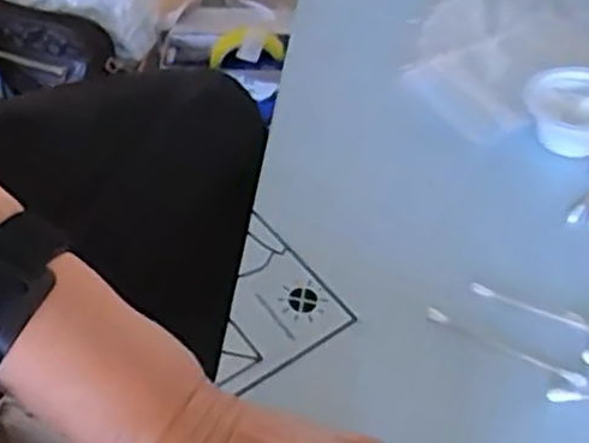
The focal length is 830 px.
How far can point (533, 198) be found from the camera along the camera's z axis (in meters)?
0.453

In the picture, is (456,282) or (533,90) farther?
(533,90)

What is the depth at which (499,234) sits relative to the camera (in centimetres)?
43.6

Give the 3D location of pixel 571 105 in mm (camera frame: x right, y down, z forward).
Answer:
(151, -65, 467)

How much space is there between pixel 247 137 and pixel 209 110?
27 mm

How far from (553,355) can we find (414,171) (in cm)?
12.5

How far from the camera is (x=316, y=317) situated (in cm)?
40.3

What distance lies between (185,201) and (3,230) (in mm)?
208

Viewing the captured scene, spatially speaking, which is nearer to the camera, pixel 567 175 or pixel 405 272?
pixel 405 272

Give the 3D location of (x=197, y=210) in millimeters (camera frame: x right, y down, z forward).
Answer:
(-57, -7, 482)

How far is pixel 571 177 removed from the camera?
1.517 feet

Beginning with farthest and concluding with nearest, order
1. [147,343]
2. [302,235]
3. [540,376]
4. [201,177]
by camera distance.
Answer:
[201,177], [302,235], [540,376], [147,343]

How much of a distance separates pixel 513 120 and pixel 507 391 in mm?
170

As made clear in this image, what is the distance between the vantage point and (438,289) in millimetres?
413

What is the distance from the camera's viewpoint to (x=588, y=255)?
1.418 ft

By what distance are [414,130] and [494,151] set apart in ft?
0.151

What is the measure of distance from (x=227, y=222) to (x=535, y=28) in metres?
0.230

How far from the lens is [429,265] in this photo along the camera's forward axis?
422mm

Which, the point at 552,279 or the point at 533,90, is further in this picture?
the point at 533,90

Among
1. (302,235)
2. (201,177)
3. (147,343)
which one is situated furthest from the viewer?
(201,177)

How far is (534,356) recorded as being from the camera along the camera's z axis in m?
0.392

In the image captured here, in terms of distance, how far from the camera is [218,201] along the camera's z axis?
19.07 inches

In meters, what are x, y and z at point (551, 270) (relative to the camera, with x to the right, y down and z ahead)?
(0.123, 0.022, 0.423)
